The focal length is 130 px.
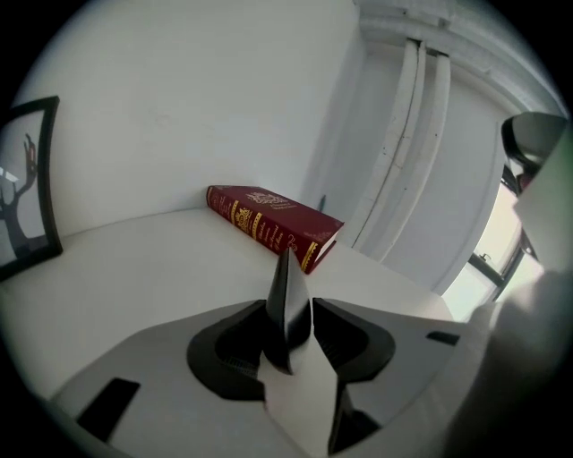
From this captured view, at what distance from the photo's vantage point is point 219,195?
0.253 m

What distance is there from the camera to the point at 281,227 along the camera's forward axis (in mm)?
191

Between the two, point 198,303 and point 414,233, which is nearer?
point 198,303

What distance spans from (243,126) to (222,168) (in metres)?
0.114

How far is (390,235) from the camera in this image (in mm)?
587

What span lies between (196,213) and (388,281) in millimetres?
416

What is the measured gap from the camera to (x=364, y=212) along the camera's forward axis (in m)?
0.640

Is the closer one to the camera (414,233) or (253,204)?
(253,204)

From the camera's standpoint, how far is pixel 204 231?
20.6 centimetres

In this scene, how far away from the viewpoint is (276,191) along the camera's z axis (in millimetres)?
497

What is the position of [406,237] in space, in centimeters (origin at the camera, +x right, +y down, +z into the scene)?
(72.9, 4.0, 67.6)

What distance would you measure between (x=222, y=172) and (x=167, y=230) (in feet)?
0.593

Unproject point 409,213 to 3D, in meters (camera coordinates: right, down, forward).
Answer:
(0.588, -0.087, 0.524)

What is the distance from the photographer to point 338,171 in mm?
833

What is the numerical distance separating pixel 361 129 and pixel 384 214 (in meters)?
0.570

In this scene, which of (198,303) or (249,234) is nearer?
(198,303)

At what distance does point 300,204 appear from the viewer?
1.128 ft
